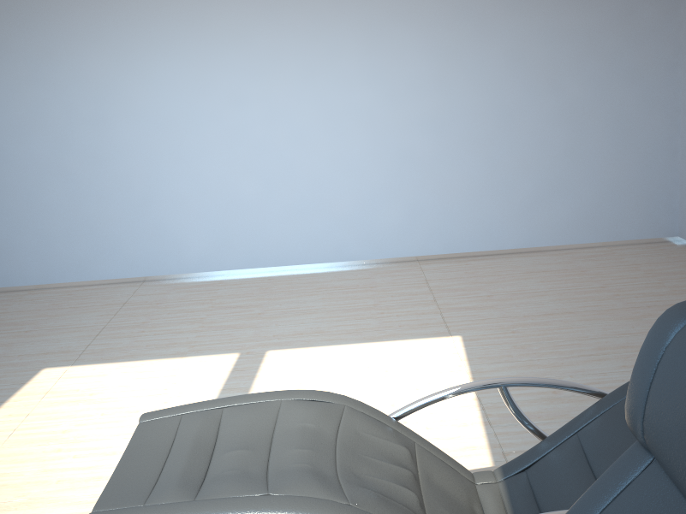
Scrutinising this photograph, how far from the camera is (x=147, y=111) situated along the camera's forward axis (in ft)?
20.6

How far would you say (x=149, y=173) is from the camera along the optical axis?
6407mm

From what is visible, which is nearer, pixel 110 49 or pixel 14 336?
pixel 14 336

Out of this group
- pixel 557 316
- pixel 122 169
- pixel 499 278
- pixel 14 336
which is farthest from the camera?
pixel 122 169

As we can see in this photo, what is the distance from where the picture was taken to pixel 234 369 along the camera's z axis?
4528mm

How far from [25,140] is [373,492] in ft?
17.5

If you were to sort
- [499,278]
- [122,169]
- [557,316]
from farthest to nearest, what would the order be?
1. [122,169]
2. [499,278]
3. [557,316]

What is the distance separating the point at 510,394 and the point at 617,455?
15.4 inches

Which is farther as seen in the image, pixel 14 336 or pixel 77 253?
pixel 77 253

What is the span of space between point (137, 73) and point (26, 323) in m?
2.16

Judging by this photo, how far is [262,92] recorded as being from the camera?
6.26 meters

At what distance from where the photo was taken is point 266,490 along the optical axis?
6.20 ft

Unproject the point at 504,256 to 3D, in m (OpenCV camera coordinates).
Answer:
(1.41, -0.01, 6.56)

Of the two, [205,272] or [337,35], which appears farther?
[205,272]

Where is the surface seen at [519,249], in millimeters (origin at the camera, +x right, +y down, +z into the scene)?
(1546, -68, 6619)

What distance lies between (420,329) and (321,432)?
276 centimetres

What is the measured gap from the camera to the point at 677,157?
6441mm

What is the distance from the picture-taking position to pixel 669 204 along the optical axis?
6541 millimetres

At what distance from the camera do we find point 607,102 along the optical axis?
6318 millimetres

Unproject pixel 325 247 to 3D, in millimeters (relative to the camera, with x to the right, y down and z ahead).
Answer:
(-155, -83, 6588)

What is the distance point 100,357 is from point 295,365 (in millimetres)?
1322

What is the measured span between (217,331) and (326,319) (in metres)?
0.75

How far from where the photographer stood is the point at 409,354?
4.55 meters
